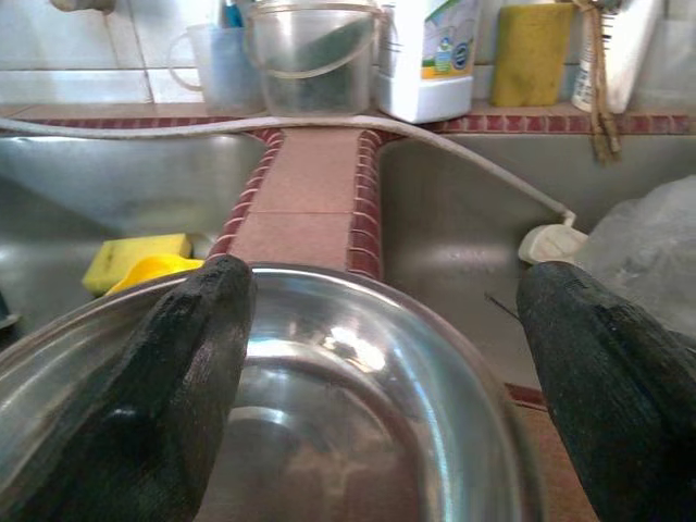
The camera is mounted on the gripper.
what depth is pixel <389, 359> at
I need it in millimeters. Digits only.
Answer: 146
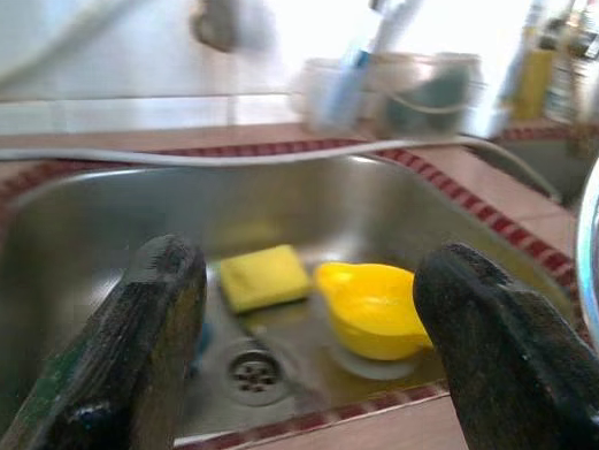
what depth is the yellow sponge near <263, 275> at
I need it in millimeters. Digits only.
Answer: 513
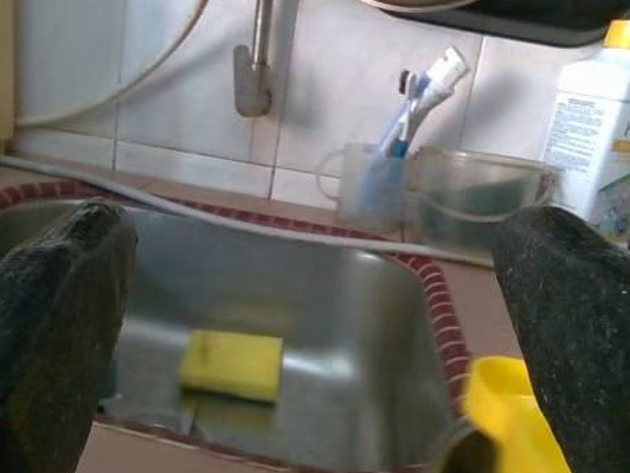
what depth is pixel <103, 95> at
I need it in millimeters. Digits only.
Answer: 607
